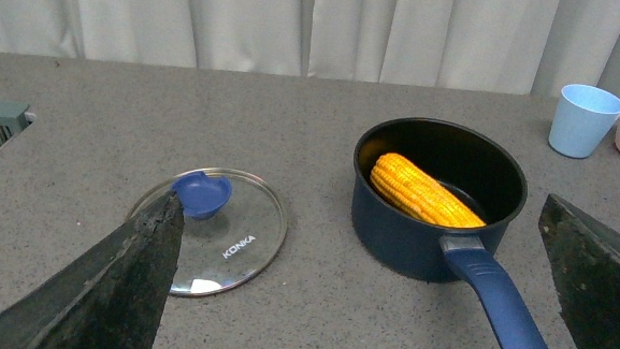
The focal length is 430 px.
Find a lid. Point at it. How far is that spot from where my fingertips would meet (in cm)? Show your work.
Where the fingertips would meet: at (362, 206), depth ≈ 10.2 cm
Lid: at (231, 244), depth ≈ 43.4 cm
Ahead = object depth − fingertip depth = 43.4 − 10.2 = 33.2 cm
Right of the fingertips ≈ -9.9 cm
Down from the fingertips ≈ 9.9 cm
Total distance = √(ahead² + right² + down²) = √(33.2² + (-9.9)² + 9.9²) = 36.0 cm
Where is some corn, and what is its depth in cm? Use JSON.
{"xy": [413, 191], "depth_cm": 43.7}
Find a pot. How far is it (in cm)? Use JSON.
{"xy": [461, 158], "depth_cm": 49.3}
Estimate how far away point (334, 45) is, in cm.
70.4
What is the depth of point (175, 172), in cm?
52.2
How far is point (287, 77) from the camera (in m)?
0.741
